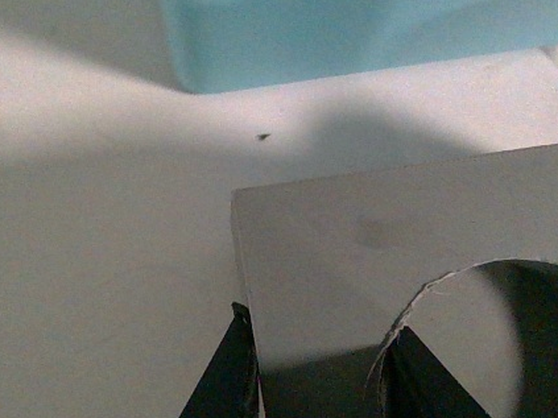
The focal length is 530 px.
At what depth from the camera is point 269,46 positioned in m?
0.161

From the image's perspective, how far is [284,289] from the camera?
0.088 meters

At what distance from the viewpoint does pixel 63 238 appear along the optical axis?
0.565ft

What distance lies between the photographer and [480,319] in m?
0.106

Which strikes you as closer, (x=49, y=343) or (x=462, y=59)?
(x=49, y=343)

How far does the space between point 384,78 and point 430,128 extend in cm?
2.6

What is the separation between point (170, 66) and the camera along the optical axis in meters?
0.194

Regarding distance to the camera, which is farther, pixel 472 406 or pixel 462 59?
pixel 462 59

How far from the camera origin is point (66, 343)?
6.46 inches

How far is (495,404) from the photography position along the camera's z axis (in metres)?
0.107

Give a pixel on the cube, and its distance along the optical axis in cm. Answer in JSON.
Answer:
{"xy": [433, 224], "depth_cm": 9.2}

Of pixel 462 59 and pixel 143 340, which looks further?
pixel 462 59

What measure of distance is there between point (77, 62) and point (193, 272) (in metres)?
0.088

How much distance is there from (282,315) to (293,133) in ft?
0.383

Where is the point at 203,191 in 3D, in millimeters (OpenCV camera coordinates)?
(-26, -6, 184)

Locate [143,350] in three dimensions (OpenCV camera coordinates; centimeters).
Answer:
(-4.4, 4.5, 16.8)

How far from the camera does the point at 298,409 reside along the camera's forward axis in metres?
0.086

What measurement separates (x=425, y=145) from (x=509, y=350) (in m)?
0.109
